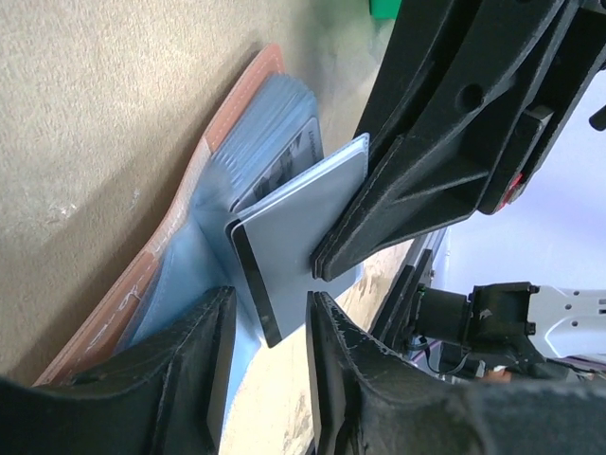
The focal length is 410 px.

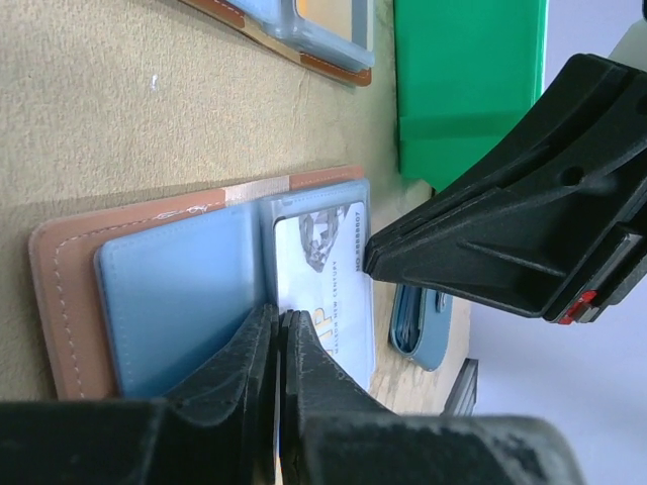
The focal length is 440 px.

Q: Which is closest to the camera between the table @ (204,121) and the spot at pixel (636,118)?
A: the table @ (204,121)
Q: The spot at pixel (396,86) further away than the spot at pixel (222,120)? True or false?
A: true
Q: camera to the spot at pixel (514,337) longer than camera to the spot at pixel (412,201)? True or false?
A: true
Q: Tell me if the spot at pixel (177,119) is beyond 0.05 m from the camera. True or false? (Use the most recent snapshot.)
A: true
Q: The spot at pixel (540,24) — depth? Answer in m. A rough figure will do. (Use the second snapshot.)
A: 0.23 m
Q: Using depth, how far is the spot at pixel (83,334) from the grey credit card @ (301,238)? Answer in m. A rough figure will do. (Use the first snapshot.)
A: 0.08 m
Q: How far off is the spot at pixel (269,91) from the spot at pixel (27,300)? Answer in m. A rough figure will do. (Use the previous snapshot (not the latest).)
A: 0.11 m
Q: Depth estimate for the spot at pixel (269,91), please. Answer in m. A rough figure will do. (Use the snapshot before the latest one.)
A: 0.15 m
